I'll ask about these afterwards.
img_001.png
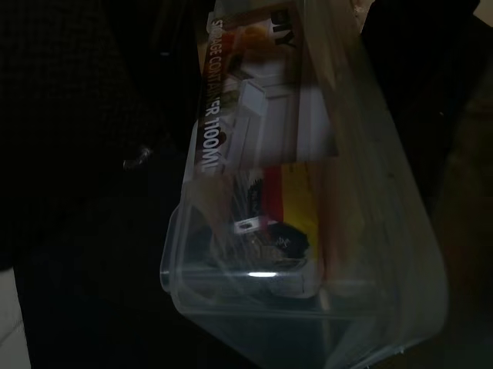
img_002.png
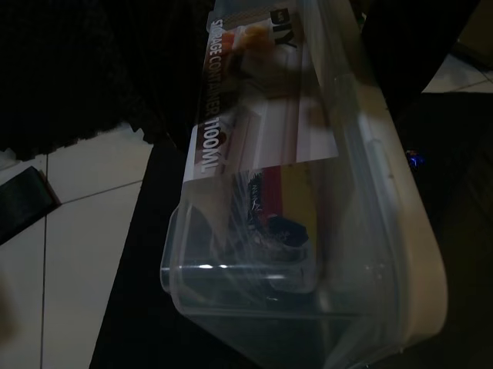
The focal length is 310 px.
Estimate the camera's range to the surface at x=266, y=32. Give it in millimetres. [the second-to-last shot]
101 millimetres

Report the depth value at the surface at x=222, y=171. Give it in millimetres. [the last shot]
77 millimetres

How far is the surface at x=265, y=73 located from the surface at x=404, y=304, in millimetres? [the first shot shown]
70 millimetres

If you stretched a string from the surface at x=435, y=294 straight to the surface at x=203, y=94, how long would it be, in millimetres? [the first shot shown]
79 millimetres

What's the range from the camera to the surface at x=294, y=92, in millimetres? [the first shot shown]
85 millimetres

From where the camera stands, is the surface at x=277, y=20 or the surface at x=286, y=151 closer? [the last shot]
The surface at x=286, y=151

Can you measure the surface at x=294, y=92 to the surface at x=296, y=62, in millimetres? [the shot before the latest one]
13 millimetres

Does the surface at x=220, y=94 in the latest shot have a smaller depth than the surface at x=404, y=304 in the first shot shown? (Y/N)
N

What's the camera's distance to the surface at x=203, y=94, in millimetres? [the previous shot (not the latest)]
92 millimetres

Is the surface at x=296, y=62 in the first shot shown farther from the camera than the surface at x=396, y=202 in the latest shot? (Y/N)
Y

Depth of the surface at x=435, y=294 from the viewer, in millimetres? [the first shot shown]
71 millimetres

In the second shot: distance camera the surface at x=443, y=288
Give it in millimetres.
65 millimetres

